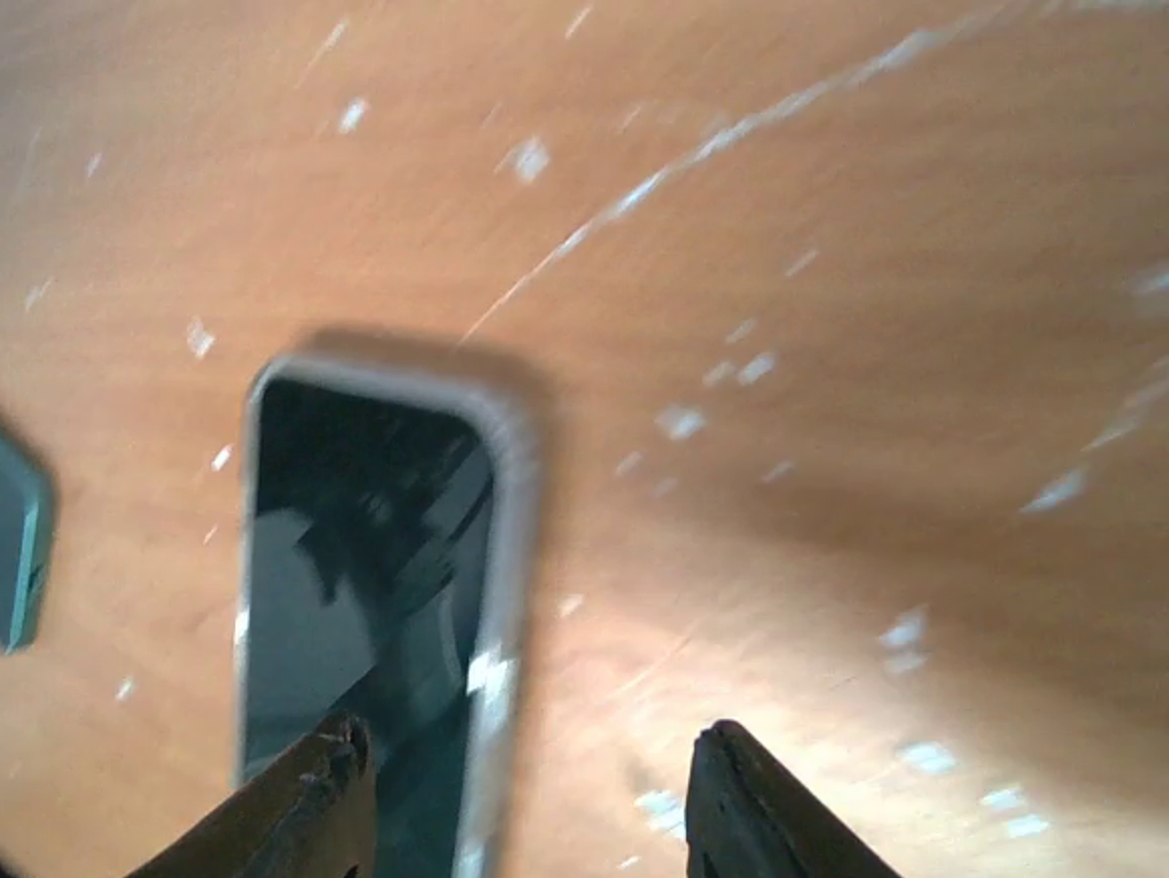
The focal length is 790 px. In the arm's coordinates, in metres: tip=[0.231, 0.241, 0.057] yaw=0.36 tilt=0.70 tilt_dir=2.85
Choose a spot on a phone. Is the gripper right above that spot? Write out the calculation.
Phone: at (393, 482)
Where the gripper would land: (695, 647)
Error right in the picture ≈ -0.059 m
Error up in the picture ≈ 0.027 m
Picture right, in the arm's axes = (cos(yaw), sin(yaw)) = (cos(0.36), sin(0.36)) = (0.936, 0.352)
Picture up, in the arm's axes = (-sin(yaw), cos(yaw)) = (-0.352, 0.936)
Move = error right × picture right + error up × picture up = -0.059 × (0.936, 0.352) + 0.027 × (-0.352, 0.936) = (-0.065, 0.005) m
New position = tip + move = (0.231, 0.241) + (-0.065, 0.005) = (0.166, 0.246) m
Length of the move = √((-0.065)² + 0.005²) = 0.065 m
Lined up (within 0.02 m)? 0.065 ≥ 0.02, so no
